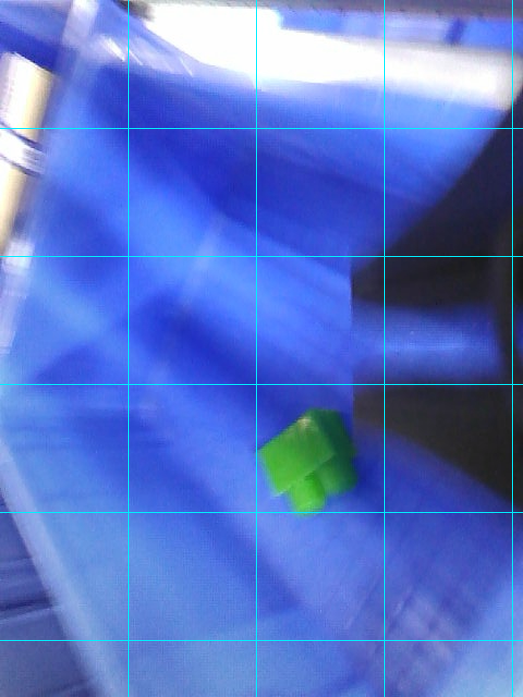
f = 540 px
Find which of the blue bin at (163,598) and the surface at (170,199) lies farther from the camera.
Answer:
the surface at (170,199)
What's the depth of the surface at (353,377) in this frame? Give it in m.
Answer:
approx. 0.410m
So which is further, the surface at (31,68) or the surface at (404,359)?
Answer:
the surface at (31,68)
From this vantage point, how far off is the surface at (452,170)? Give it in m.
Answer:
approx. 0.263m
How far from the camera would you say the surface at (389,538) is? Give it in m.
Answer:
approx. 0.367m
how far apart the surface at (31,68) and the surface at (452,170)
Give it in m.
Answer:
approx. 0.762m
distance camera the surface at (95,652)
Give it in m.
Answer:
approx. 0.304m
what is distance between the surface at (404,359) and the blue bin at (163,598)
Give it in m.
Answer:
approx. 0.230m
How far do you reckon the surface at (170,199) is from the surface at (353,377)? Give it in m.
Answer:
approx. 0.248m
